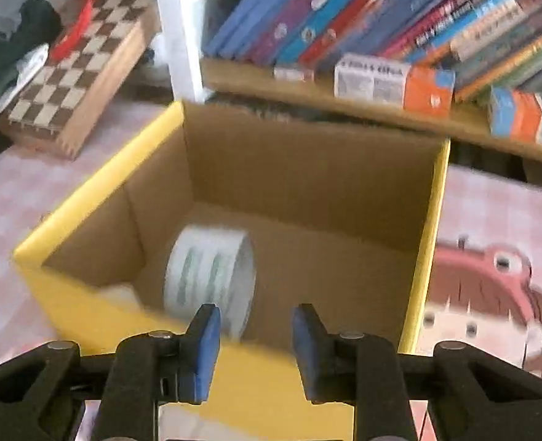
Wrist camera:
Camera-to-pixel <4, 260> range, in millimetres? Leave out the unit. Answer: 412
ok so pixel <143, 103> and pixel <432, 177>, which one is further away from the camera in this shot Answer: pixel <143, 103>
distance camera pixel <397, 403>
Measure in millimetres. Leave out the unit. Answer: 72
How distant is pixel <202, 68> from pixel <4, 260>, in millimetres? Leave out the unit. Answer: 382
